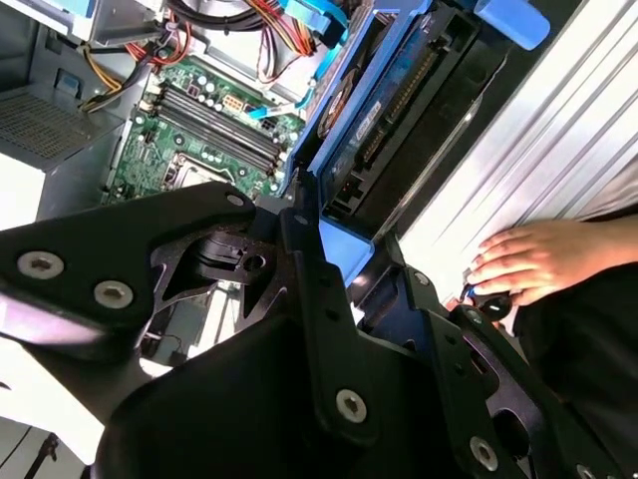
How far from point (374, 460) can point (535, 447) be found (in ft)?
0.16

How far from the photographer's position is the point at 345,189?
0.457 ft

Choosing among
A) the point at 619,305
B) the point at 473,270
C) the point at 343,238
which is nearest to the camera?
the point at 343,238

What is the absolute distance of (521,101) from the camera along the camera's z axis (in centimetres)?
42.7

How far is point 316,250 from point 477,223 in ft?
1.47

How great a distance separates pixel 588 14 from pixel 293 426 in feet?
1.61

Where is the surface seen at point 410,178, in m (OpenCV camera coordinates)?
(0.032, -0.020, 0.135)

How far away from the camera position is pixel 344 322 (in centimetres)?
8.2

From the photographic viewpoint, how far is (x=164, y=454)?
2.08 inches

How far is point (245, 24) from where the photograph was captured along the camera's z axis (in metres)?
0.34

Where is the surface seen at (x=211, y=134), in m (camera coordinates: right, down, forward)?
(-0.112, -0.109, 0.417)

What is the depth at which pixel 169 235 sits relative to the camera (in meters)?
0.09

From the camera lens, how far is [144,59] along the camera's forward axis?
348mm

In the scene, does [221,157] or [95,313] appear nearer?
[95,313]

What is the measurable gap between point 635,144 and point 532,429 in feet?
1.65

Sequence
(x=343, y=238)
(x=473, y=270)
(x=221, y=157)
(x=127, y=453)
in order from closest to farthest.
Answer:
(x=127, y=453), (x=343, y=238), (x=221, y=157), (x=473, y=270)

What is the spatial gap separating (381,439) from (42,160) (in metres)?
0.34

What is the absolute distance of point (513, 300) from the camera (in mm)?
516

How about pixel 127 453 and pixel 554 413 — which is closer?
pixel 127 453

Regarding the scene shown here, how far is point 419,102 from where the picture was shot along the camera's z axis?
0.405ft

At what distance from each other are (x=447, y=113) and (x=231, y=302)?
44.2cm

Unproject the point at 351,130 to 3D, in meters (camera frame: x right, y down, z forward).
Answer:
(0.013, -0.039, 0.145)

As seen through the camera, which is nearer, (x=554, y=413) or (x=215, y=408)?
(x=215, y=408)
